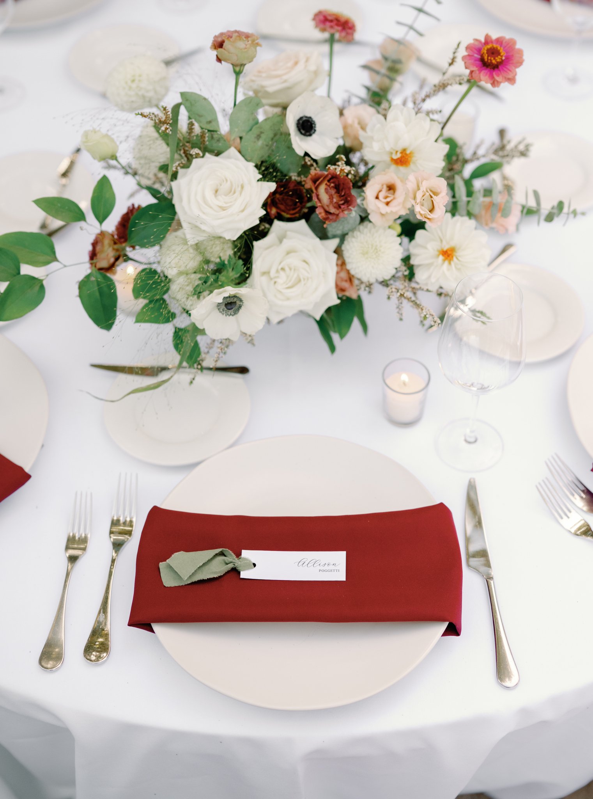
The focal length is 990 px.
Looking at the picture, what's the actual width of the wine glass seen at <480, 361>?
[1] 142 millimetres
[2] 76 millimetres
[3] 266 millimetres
2
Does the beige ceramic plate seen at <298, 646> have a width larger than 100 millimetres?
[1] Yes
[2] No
1
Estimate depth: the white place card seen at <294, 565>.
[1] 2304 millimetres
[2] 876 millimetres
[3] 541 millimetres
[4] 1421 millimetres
2
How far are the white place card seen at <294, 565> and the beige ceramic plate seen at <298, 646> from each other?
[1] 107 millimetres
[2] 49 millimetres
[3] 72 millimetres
3
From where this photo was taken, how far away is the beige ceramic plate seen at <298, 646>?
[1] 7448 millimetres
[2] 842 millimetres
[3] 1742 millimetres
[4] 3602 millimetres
2
